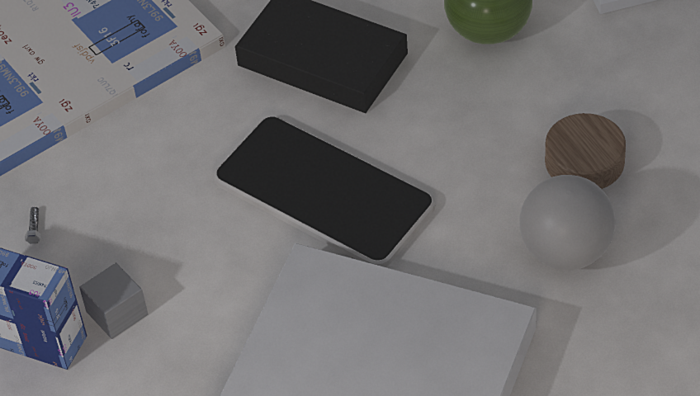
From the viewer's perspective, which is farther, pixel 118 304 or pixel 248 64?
pixel 248 64

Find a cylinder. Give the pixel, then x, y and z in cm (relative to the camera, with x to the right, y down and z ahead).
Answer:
(586,148), at (15.8, -3.3, 134.3)

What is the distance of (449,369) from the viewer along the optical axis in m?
1.235

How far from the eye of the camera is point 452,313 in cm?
126.1

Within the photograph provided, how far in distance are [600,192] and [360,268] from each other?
16.1cm

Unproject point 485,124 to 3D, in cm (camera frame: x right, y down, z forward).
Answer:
(9.4, -5.1, 138.9)

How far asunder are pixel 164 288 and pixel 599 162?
30.0 cm

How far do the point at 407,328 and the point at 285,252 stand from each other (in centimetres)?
11.8

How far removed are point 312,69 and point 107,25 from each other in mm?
162

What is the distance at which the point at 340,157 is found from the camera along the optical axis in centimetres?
136.8

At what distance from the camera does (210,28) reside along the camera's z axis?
144.5 centimetres

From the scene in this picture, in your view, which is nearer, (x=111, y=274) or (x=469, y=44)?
(x=111, y=274)

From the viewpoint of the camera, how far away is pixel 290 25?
56.26 inches

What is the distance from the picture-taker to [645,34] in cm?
143.3

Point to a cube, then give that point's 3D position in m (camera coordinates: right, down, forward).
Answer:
(114,300), at (-0.150, 0.065, 1.278)

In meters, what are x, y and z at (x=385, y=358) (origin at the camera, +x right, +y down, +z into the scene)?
(0.022, 0.099, 1.243)

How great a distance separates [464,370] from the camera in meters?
1.234

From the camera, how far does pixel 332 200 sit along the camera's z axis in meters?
1.345
